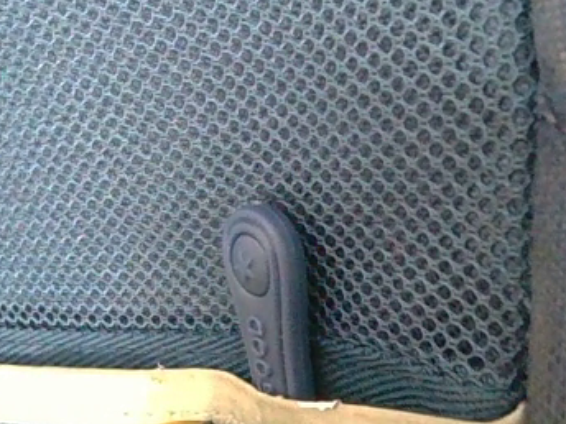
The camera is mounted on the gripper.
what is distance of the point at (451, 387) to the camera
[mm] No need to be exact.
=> Roughly 71 millimeters
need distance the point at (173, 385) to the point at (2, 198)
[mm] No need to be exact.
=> Roughly 39 millimeters
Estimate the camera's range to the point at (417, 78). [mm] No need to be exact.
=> Roughly 65 millimeters
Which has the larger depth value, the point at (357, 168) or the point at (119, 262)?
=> The point at (119, 262)
